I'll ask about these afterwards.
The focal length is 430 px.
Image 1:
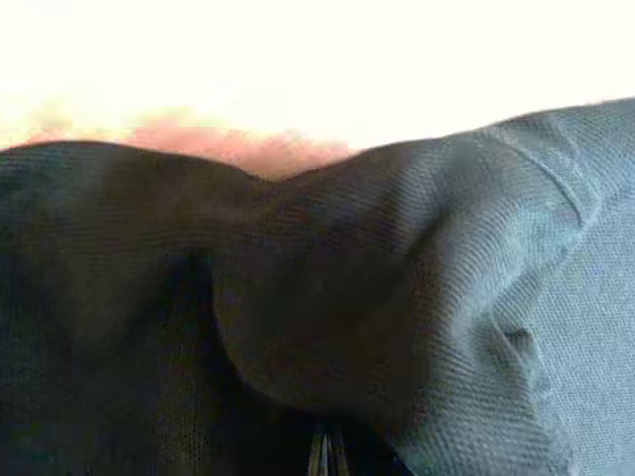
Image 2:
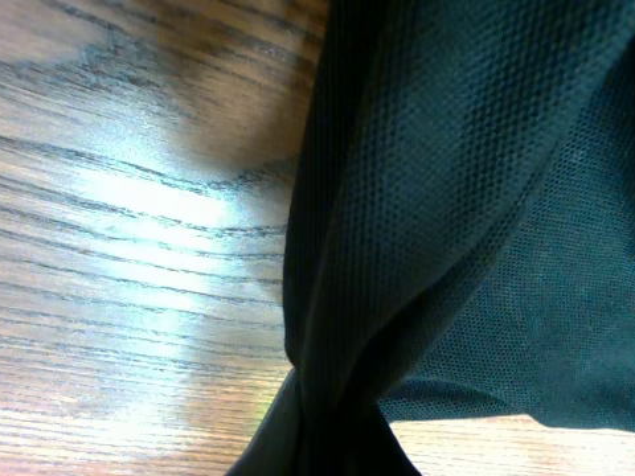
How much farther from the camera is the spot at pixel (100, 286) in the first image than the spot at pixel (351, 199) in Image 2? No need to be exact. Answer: 1 inch
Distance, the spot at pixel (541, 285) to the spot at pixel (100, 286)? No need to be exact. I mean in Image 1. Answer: 4 inches
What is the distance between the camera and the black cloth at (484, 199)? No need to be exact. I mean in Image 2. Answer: 3 inches
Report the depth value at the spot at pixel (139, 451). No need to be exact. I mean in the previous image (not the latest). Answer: 4 inches
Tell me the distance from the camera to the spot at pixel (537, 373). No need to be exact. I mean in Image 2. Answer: 5 inches
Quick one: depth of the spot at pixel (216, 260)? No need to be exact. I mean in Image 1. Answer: 4 inches
